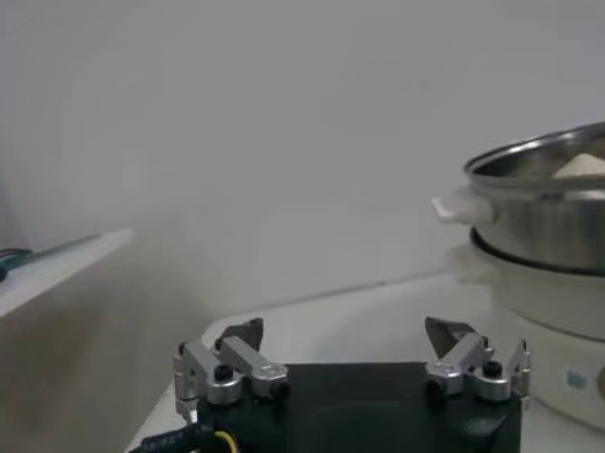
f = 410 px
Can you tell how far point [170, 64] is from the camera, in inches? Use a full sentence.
The camera sees point [170, 64] at a depth of 26.9 inches.
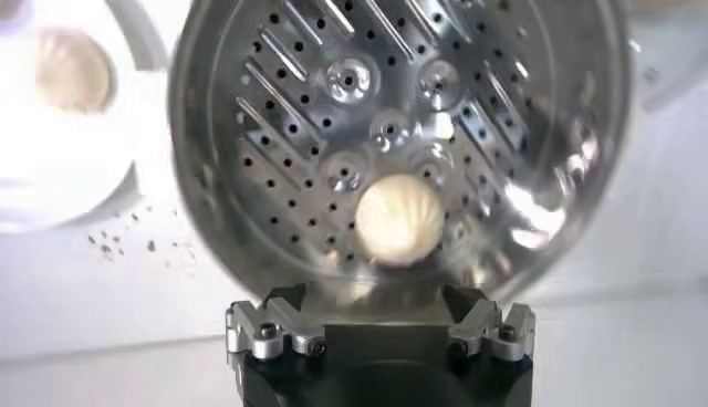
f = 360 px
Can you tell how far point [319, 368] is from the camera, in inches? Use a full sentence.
The camera sees point [319, 368] at a depth of 5.4 inches.
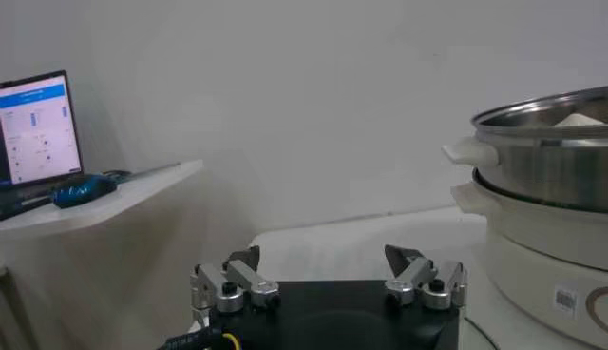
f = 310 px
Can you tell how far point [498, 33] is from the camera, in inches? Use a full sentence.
The camera sees point [498, 33] at a depth of 23.6 inches.
